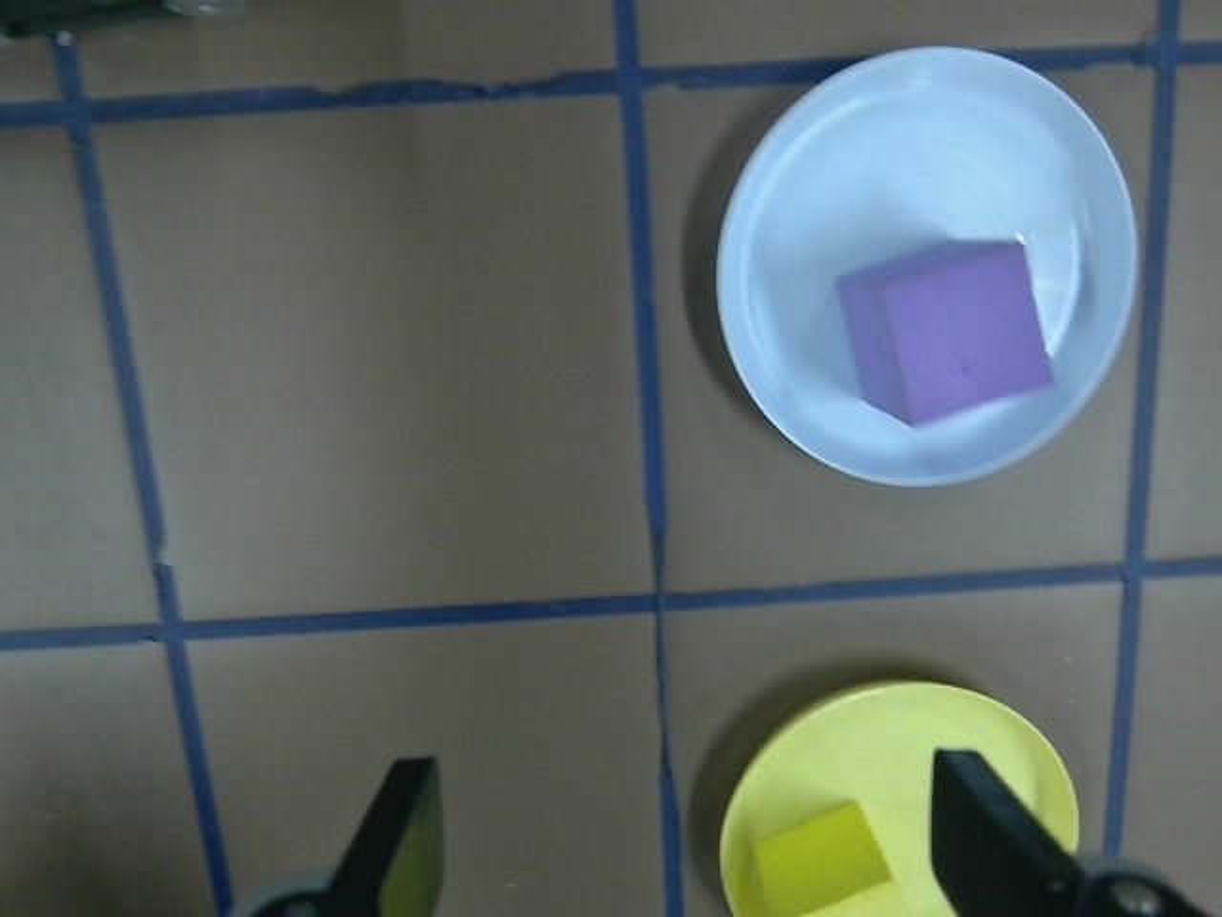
Please compare the pale plate at (x=821, y=211) and the yellow plate at (x=900, y=765) and say which is nearer to the camera.
Options: the pale plate | the yellow plate
the pale plate
Verify: width of the pale plate at (x=821, y=211) > 100mm?
Options: No | Yes
Yes
